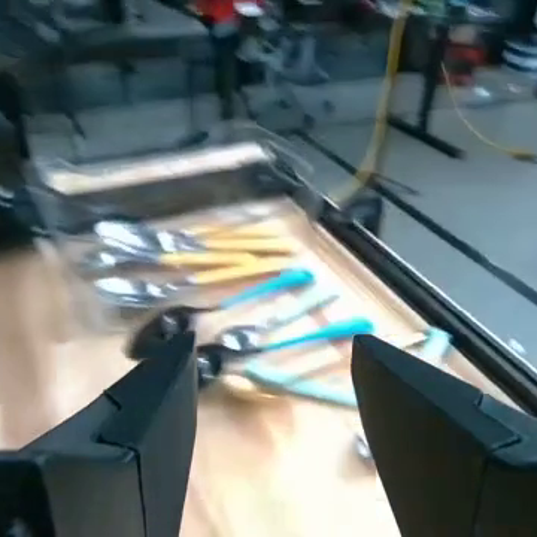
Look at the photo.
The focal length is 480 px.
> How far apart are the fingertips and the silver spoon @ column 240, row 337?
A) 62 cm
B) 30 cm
B
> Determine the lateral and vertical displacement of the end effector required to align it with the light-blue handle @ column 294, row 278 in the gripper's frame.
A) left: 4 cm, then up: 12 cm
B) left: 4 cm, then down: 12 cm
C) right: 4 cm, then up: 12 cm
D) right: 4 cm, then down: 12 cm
D
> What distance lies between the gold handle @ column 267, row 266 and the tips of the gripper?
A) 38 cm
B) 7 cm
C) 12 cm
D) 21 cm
A
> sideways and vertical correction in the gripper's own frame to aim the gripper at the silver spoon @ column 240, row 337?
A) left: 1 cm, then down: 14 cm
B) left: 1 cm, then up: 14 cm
A
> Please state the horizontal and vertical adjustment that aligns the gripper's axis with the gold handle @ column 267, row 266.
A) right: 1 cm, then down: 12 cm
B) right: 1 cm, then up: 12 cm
A
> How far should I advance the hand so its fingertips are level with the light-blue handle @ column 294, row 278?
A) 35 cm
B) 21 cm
A
